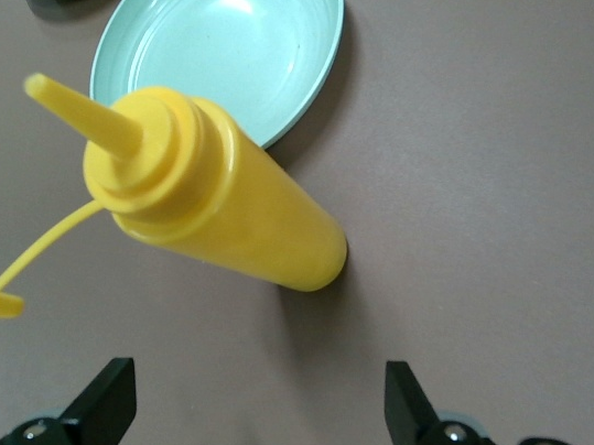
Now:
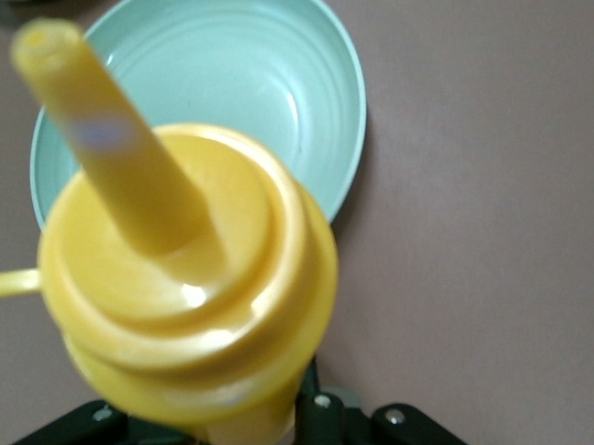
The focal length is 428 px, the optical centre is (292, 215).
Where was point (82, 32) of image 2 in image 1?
[118, 9]
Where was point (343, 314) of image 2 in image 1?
[348, 159]
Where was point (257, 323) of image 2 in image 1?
moved
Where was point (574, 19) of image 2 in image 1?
out of view
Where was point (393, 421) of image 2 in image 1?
on the gripper
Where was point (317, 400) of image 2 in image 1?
on the gripper
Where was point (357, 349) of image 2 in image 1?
[363, 182]
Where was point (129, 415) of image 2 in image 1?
on the gripper
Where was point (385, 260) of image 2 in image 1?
[376, 112]
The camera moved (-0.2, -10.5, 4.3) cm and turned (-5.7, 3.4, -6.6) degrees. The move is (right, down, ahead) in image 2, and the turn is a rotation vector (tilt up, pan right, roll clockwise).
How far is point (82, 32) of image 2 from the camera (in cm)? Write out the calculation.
Match in image 1: (118, 9)
Lens distortion: small
With the camera's turn undone = (118, 9) rotated by (5.7, -3.4, 6.6) degrees = (106, -75)
Disparity in y = -75 − 32 = -107 px
Pixels from centre = -75 − 215 = -290 px
Depth = (focal length × move down − pixels from centre × move ahead) ÷ disparity = (428 × (-10.5) − (-290) × 4.3) ÷ (-107) = (-4494 − (-1247)) ÷ (-107) = -3247 ÷ (-107) = 30.3 cm
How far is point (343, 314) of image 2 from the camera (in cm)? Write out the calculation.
Match in image 1: (348, 159)
Lens distortion: small
With the camera's turn undone = (348, 159) rotated by (5.7, -3.4, 6.6) degrees = (332, 121)
Disparity in y = 121 − 314 = -193 px
Pixels from centre = 121 − 215 = -94 px
Depth = (focal length × move down − pixels from centre × move ahead) ÷ disparity = (428 × (-10.5) − (-94) × 4.3) ÷ (-193) = (-4494 − (-404.2)) ÷ (-193) = -4089.8 ÷ (-193) = 21.2 cm
